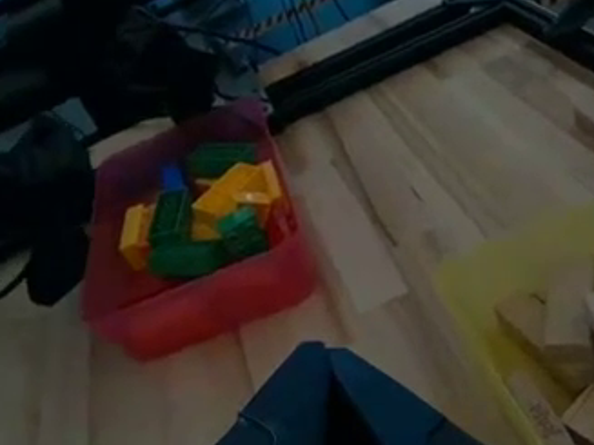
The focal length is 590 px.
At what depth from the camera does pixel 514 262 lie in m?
0.372

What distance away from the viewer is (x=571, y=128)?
51.8cm

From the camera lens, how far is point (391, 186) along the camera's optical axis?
54.2 cm

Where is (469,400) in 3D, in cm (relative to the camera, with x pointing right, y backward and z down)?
(10.7, -36.3, 11.1)

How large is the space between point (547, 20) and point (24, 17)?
768 millimetres

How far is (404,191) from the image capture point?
1.737ft

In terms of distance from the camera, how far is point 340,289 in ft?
1.532

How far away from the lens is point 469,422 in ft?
1.153

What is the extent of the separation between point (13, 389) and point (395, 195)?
15.08 inches

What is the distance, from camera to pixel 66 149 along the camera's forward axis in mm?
511

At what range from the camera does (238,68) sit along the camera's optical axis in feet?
2.476

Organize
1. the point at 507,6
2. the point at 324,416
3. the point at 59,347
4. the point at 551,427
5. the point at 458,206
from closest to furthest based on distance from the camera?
the point at 324,416
the point at 551,427
the point at 458,206
the point at 59,347
the point at 507,6

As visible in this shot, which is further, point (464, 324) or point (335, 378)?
point (464, 324)

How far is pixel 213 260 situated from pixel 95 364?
0.460 ft

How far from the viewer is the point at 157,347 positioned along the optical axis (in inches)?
18.46

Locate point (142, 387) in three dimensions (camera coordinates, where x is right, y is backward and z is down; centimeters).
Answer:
(-12.4, -46.1, 13.3)

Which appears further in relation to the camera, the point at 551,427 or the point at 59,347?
the point at 59,347

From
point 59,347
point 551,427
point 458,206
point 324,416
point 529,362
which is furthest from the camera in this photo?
point 59,347

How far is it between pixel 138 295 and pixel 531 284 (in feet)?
1.078

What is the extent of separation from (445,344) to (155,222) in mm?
288

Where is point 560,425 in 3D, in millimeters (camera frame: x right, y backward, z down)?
(138, -307, 107)

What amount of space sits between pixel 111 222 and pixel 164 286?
0.332 feet

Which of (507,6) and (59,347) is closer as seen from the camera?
(59,347)
